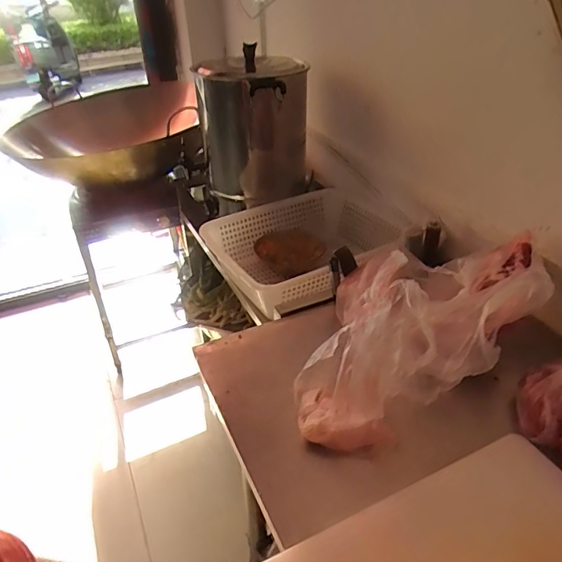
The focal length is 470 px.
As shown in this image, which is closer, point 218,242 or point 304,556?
point 304,556

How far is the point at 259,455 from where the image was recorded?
662mm

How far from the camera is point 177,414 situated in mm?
1591

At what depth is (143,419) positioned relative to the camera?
5.194 feet

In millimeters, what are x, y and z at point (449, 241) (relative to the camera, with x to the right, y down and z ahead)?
(370, -87, 1027)

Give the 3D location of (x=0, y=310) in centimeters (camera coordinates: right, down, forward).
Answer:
(-128.1, 13.3, 213.0)

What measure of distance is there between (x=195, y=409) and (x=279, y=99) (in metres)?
1.034

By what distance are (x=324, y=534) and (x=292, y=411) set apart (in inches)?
7.47

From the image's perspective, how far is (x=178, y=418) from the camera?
1599 millimetres

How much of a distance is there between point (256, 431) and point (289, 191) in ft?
2.543

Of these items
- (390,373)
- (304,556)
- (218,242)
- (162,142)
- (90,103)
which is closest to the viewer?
(304,556)

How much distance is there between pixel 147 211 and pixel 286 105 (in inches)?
27.89

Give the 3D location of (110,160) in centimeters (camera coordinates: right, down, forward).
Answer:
(-52.3, -37.1, 143.5)

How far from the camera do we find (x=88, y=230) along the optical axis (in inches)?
58.91

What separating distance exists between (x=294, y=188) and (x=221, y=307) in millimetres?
389

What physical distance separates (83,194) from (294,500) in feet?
4.738

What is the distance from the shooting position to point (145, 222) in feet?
5.206

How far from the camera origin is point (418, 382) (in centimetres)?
67.0

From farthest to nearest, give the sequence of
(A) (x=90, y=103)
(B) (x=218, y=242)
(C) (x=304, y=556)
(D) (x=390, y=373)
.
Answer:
(A) (x=90, y=103)
(B) (x=218, y=242)
(D) (x=390, y=373)
(C) (x=304, y=556)

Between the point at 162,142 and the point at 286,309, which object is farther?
the point at 162,142

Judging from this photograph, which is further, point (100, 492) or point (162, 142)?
point (100, 492)

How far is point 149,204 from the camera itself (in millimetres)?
1680

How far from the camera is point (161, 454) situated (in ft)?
5.228
